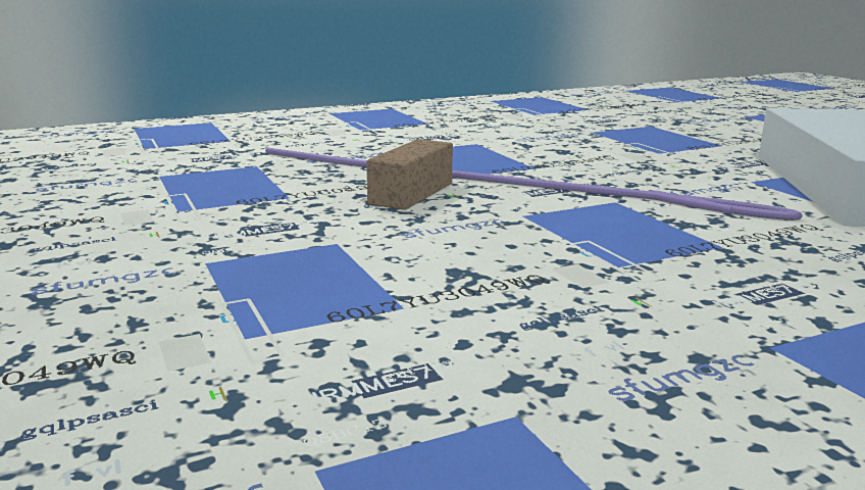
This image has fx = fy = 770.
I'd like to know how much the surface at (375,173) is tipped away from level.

Approximately 90°

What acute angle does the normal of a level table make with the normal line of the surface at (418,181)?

Approximately 90°

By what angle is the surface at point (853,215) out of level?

Approximately 90°

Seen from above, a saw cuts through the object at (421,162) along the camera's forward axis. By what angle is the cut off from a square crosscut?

Approximately 64°

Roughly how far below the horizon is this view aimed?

Approximately 20°

